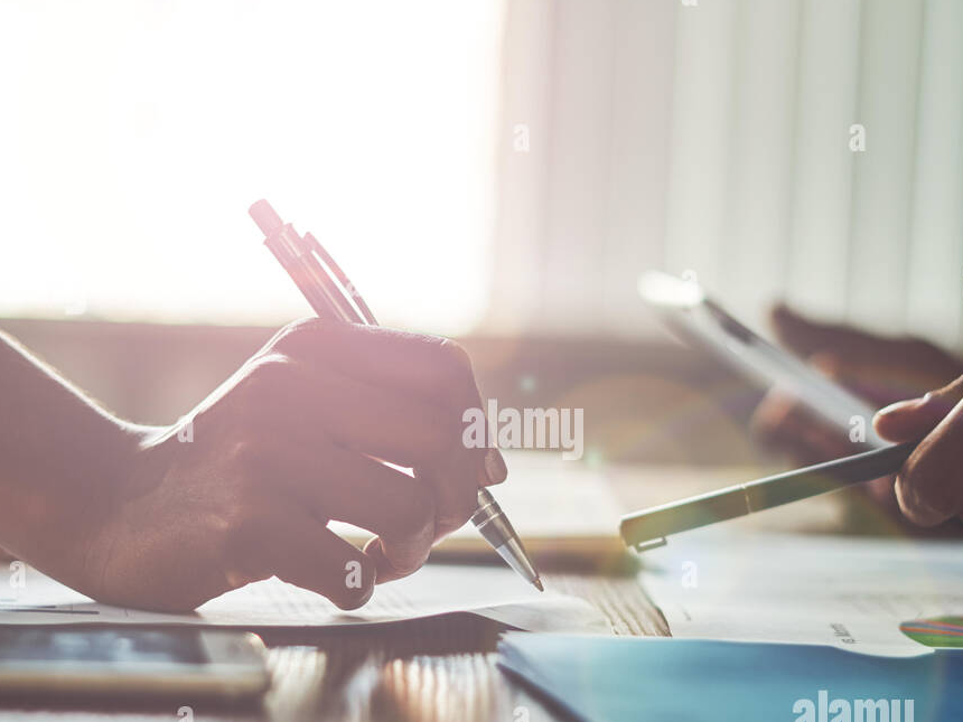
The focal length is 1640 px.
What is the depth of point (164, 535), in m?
0.477
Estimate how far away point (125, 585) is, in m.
0.485
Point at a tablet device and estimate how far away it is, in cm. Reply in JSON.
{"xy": [754, 353], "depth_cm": 70.3}
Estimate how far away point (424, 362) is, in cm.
48.6
